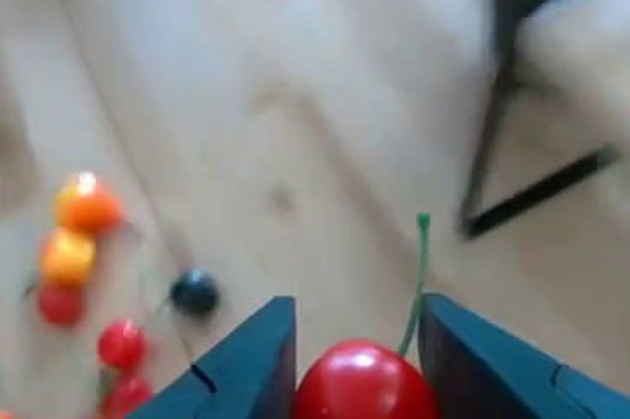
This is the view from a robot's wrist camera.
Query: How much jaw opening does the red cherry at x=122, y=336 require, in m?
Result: Something like 0.023 metres.
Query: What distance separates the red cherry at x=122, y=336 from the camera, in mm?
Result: Maybe 282 millimetres.
